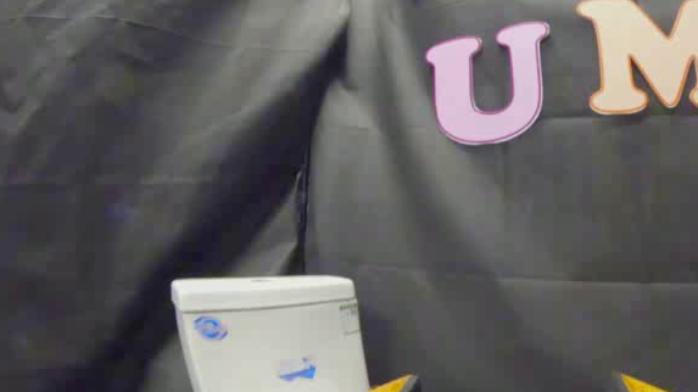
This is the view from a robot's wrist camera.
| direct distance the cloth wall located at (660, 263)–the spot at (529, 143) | 38.0cm |
